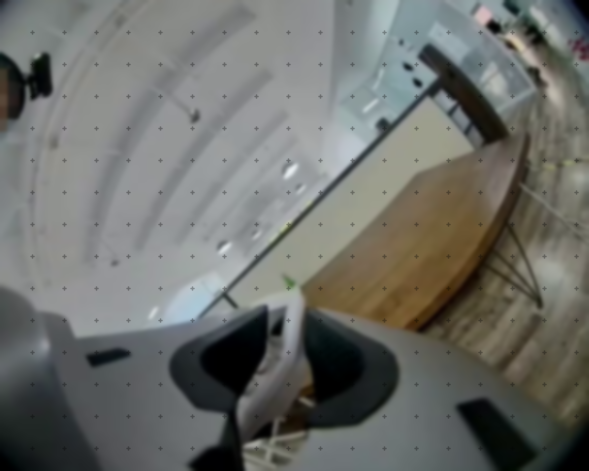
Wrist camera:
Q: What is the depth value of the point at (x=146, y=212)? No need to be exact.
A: 295 cm
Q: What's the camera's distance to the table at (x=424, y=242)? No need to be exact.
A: 34 cm
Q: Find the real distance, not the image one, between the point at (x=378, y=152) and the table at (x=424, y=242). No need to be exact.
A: 59 cm
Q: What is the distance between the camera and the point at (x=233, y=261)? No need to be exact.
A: 620 cm
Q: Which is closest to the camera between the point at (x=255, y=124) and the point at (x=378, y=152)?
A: The point at (x=378, y=152)
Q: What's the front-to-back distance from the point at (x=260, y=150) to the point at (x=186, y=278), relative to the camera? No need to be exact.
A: 90 cm
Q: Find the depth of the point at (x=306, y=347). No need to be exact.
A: 10 cm
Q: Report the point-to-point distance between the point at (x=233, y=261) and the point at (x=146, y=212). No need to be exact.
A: 376 cm
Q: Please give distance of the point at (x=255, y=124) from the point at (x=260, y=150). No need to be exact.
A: 82 cm
